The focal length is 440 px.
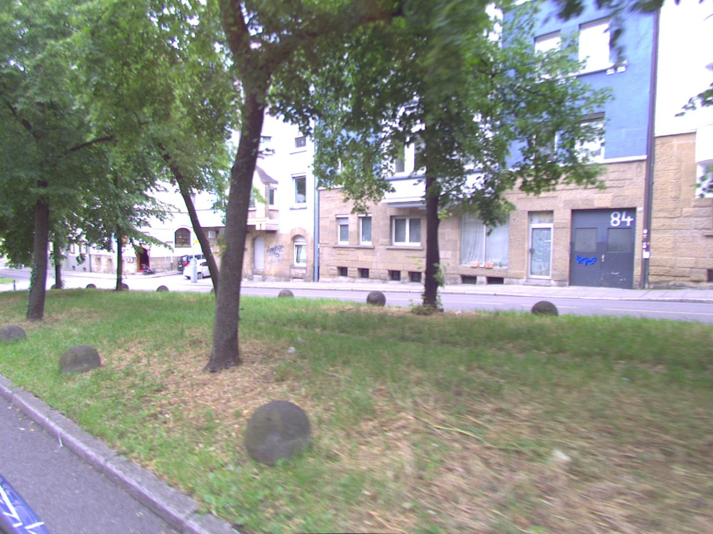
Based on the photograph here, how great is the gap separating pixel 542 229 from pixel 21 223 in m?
19.4

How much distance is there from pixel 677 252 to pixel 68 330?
1734cm

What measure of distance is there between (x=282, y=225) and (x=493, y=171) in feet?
67.1

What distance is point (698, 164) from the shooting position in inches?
557

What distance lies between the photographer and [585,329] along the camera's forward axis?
6.05 metres

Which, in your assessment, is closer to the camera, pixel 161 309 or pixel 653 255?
pixel 161 309

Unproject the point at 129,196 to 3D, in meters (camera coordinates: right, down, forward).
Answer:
(-8.60, -2.57, 16.69)

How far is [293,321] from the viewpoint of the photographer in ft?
27.5

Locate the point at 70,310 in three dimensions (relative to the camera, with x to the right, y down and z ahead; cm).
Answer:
(-797, 118, 1229)

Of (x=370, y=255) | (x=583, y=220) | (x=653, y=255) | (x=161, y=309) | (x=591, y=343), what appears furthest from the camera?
(x=370, y=255)

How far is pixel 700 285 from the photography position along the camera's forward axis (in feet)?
46.7

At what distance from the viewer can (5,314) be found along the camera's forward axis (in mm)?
12497

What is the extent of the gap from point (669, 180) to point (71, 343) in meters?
17.1

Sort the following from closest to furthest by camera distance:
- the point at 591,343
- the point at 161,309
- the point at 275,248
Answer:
the point at 591,343
the point at 161,309
the point at 275,248

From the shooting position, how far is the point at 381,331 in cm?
719

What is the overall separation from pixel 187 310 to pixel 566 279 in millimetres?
13411

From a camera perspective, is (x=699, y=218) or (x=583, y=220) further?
(x=583, y=220)

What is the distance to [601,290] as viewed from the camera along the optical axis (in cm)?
1521

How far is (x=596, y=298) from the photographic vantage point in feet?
44.6

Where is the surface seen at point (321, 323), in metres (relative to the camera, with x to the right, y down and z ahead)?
(-0.64, 0.99, 8.00)

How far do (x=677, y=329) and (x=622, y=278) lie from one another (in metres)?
11.3

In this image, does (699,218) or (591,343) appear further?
(699,218)

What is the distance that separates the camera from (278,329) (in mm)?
7344
